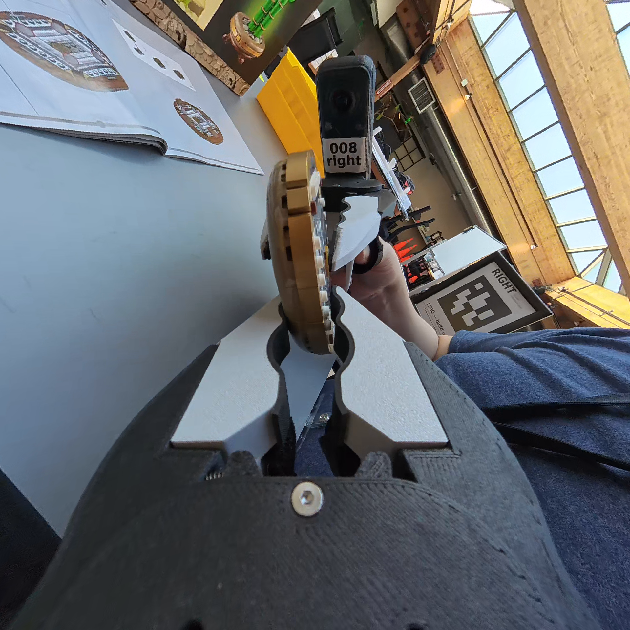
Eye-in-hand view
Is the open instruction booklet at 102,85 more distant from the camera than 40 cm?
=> no
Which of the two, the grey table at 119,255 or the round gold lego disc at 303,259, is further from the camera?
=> the grey table
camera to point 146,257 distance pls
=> 17.8 cm
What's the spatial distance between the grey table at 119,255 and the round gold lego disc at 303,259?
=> 13.7 cm
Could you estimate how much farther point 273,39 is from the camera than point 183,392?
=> 32.9 cm
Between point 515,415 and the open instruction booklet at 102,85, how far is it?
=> 39.4 cm
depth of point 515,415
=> 20.5 cm
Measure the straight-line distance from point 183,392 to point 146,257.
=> 14.0 cm
